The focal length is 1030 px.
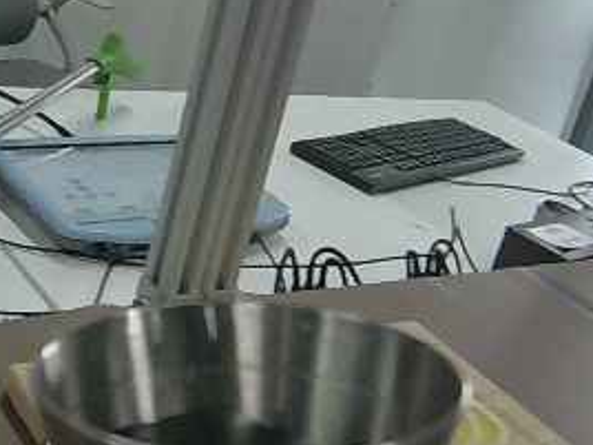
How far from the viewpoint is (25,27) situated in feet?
8.006

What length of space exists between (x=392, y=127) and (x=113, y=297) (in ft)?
2.569

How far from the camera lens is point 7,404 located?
56.8 cm

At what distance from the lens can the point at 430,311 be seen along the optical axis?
0.852 m

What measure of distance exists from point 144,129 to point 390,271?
0.406 meters

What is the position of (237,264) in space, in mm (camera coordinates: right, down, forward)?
(-40, 29, 712)

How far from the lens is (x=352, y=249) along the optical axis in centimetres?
118.1

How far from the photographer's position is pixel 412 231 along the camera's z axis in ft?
4.209

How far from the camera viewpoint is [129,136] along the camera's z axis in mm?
1313

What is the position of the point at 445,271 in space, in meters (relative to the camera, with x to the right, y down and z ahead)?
(0.143, 0.047, 1.036)

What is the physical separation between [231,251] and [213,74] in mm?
132

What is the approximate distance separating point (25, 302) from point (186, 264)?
25.7 centimetres

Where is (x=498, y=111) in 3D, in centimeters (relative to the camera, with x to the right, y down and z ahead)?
(37.0, -20.6, 196.8)

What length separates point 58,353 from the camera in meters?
0.225

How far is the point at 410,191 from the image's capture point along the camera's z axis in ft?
4.655

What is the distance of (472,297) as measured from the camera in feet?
2.950
